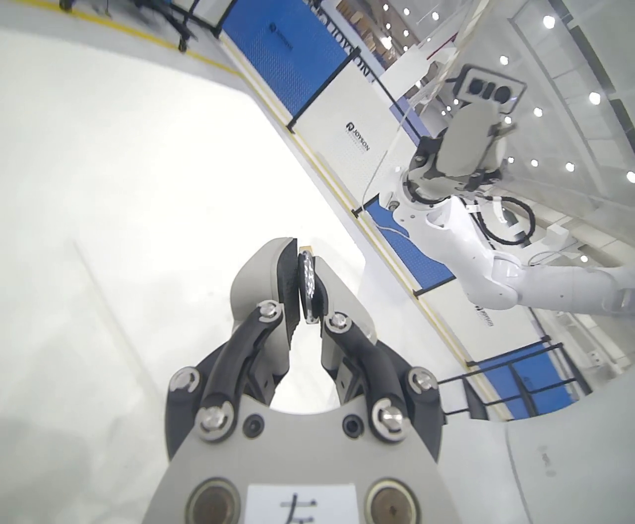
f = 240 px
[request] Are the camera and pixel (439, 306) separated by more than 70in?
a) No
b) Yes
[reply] b
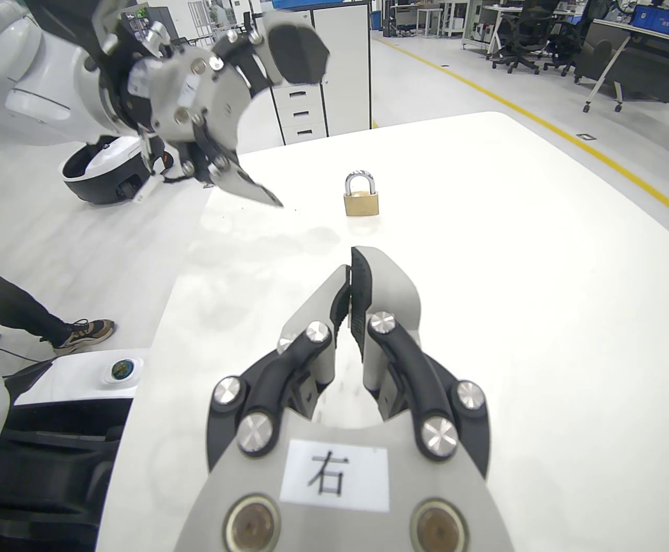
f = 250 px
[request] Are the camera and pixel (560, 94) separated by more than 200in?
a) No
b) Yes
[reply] a
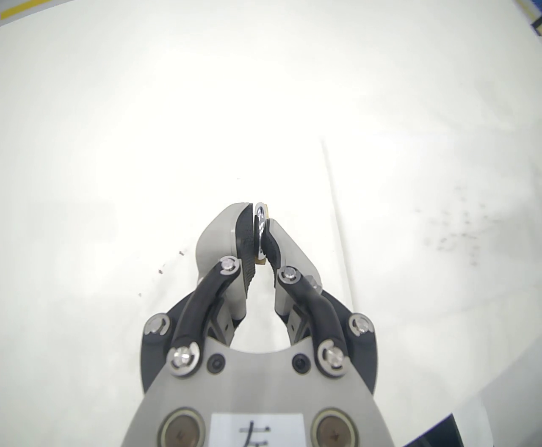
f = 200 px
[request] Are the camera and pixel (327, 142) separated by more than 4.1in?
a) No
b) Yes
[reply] b
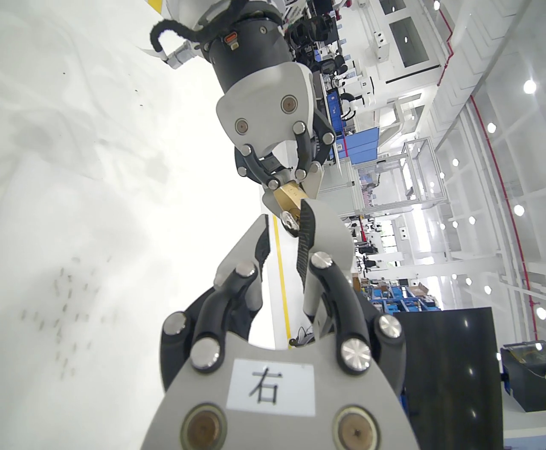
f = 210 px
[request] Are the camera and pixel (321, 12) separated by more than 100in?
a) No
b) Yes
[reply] b
